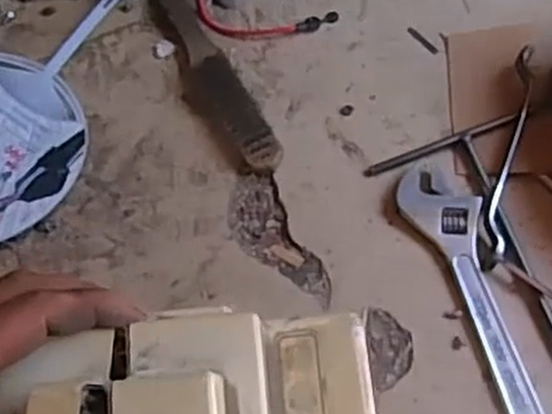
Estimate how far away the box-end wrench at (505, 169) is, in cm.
73.7
